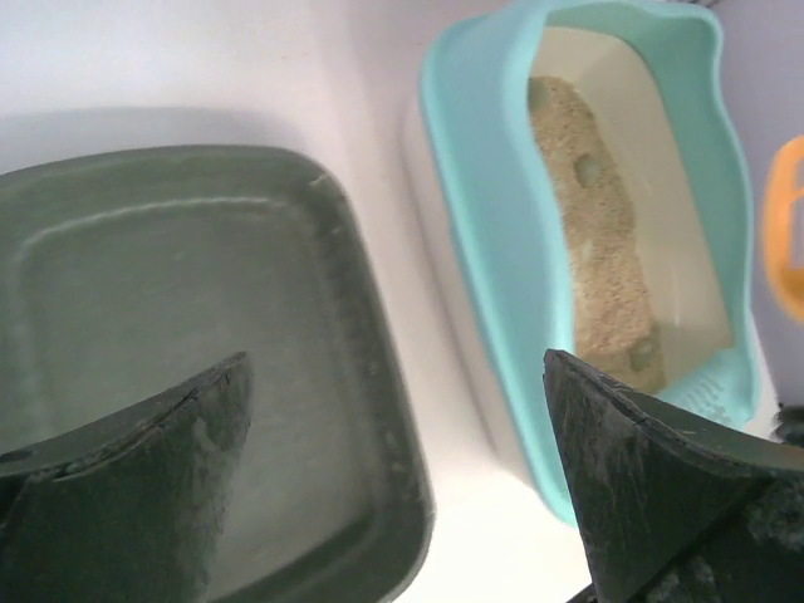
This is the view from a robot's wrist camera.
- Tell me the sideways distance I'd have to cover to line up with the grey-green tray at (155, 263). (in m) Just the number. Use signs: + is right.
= -0.186
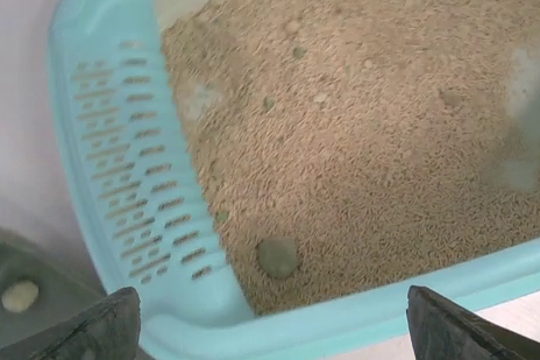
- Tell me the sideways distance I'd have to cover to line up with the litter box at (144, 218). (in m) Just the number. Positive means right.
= -0.089
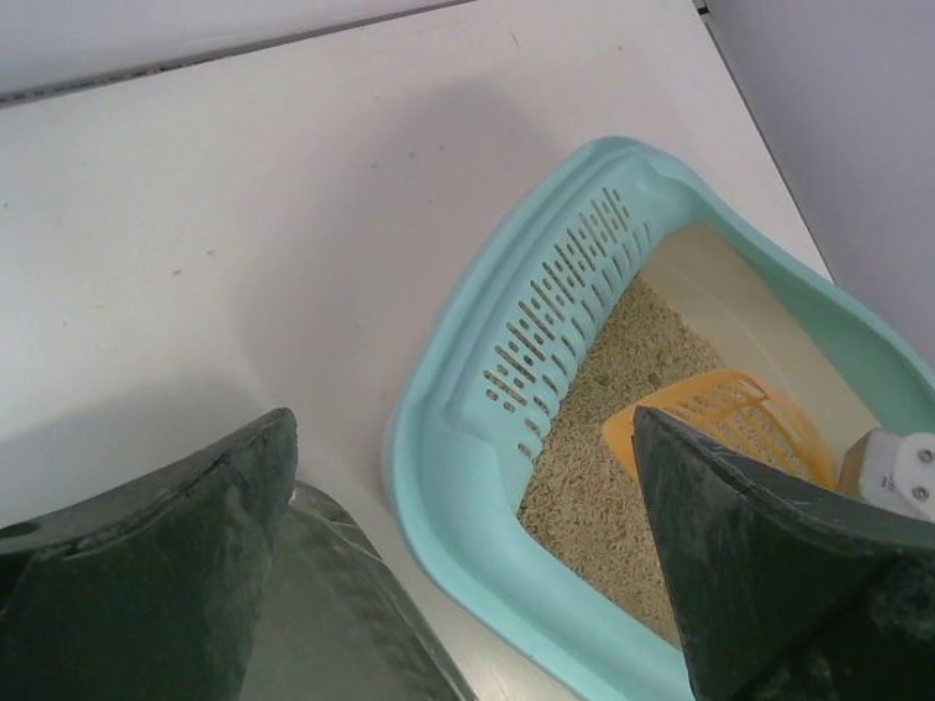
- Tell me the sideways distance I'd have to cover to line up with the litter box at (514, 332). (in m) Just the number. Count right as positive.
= 0.025
